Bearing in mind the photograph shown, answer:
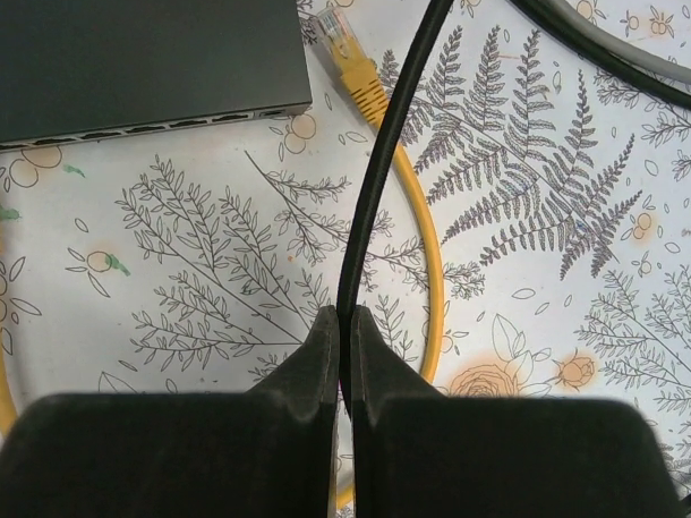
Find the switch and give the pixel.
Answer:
(137, 51)

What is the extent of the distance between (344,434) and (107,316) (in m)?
0.126

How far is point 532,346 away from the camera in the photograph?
8.60 inches

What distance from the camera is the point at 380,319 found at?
197mm

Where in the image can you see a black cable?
(380, 176)

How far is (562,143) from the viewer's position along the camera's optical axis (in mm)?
205

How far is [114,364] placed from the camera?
0.175 meters

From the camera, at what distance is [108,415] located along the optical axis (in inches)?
1.32

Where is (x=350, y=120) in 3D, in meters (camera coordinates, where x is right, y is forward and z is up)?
(0.002, 0.181, 0.056)

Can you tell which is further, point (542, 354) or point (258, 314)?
point (542, 354)

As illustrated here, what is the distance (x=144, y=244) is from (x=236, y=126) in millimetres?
57

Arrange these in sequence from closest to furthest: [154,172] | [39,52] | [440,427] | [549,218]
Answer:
[440,427] → [39,52] → [154,172] → [549,218]

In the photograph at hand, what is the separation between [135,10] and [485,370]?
20.1 centimetres

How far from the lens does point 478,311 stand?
20.8cm

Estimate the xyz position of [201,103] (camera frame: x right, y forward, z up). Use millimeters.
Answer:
(-47, 145, 51)

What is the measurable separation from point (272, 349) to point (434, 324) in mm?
72

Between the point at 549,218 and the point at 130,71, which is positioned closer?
the point at 130,71

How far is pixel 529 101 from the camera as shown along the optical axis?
0.198 metres

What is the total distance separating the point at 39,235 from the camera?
0.162 meters
